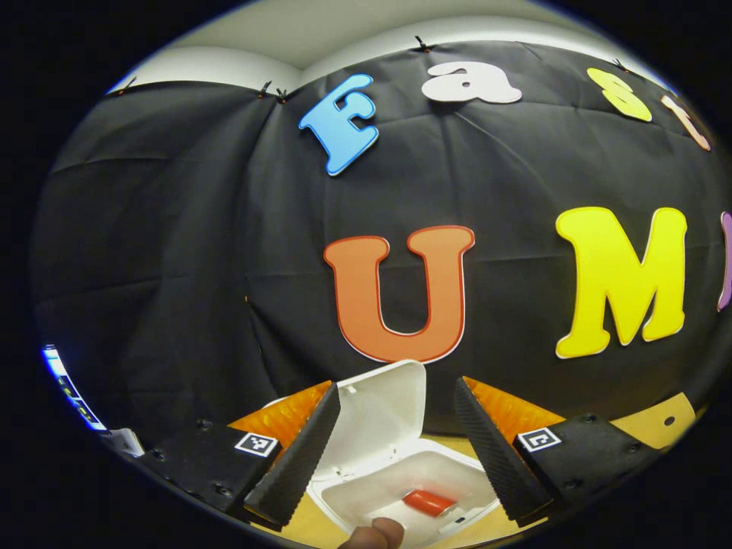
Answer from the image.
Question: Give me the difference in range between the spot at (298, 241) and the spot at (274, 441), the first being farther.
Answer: Around 49.1 cm.

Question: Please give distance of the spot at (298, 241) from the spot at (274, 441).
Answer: Around 53.0 cm.

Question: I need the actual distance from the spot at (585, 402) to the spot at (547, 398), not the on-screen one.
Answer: Around 10.2 cm.

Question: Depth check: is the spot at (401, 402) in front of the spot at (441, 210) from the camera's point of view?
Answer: Yes.

